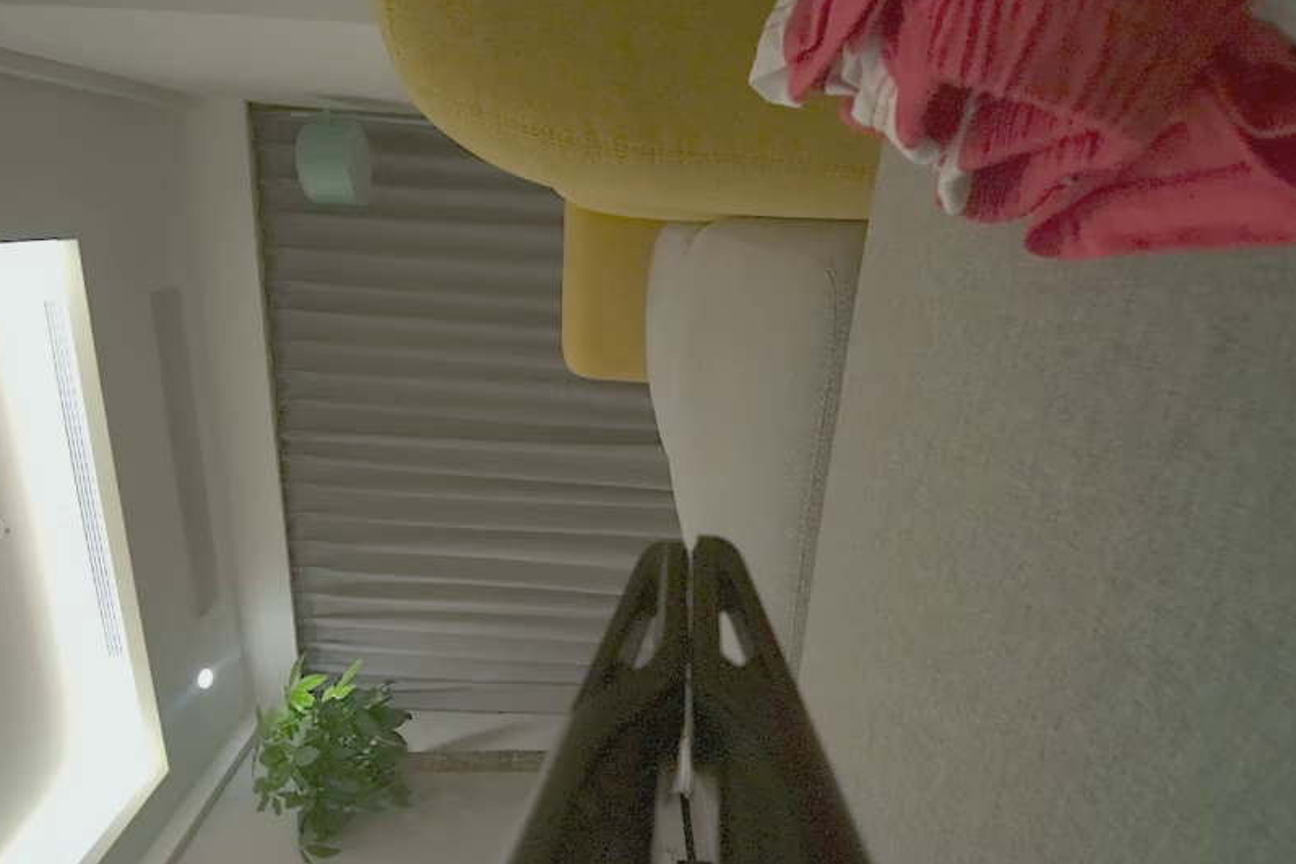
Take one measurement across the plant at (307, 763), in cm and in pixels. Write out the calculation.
Actual span ≈ 70.6 cm
Endpoints: (259, 798), (391, 704)
Span in the image = √((391 − 259)² + (798 − 704)²) = 162 px
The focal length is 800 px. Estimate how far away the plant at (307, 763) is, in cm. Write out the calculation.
Depth = focal length × actual span ÷ span in the image = 800 × 70.6 ÷ 162 = 348.6 cm
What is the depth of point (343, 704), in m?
3.698
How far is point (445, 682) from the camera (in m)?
4.446
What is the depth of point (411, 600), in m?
4.276
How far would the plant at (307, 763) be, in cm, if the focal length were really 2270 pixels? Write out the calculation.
Depth = focal length × actual span ÷ span in the image = 2270 × 70.6 ÷ 162 = 989.3 cm
